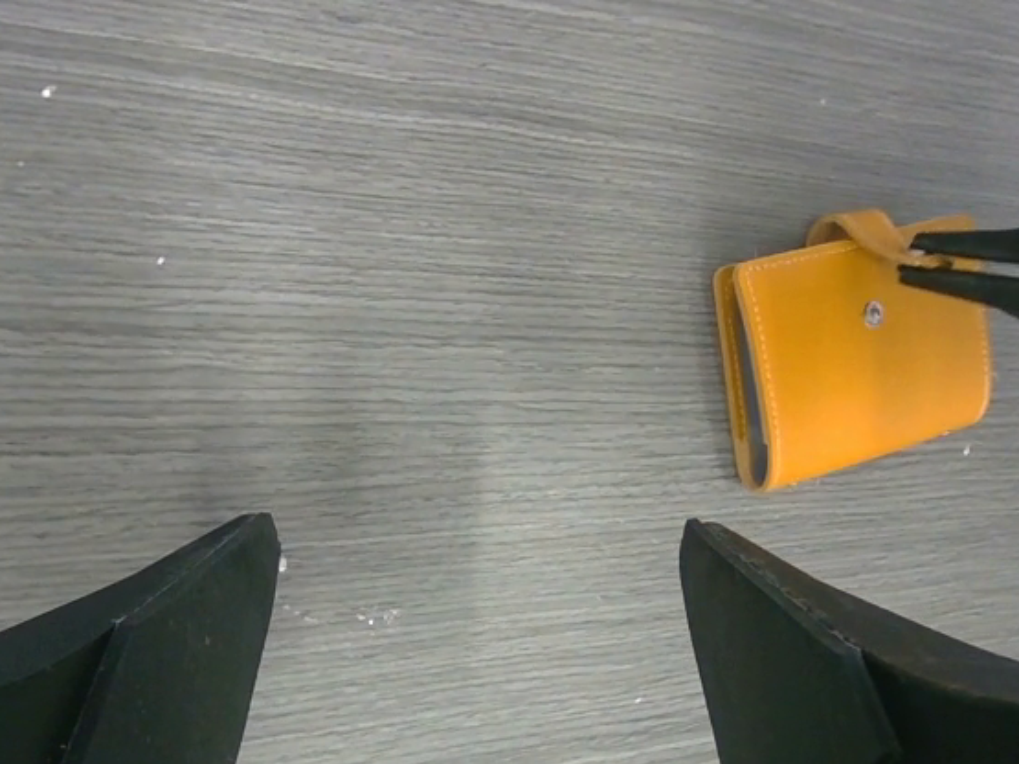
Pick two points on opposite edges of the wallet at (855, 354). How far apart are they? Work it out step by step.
Physical span ≈ 8.2 cm
Edge pixels: (833, 215), (872, 458)
Span in pixels = sqrt((872 - 833)^2 + (458 - 215)^2) = 246 px
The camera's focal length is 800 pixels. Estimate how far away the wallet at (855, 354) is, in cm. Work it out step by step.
Distance from the camera = focal length * physical span / span in pixels = 800 * 8.2 / 246 = 26.7 cm
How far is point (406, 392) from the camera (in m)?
0.23
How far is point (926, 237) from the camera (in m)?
0.24
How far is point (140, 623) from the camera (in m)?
0.09
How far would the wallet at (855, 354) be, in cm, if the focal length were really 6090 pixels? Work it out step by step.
Distance from the camera = focal length * physical span / span in pixels = 6090 * 8.2 / 246 = 203.0 cm
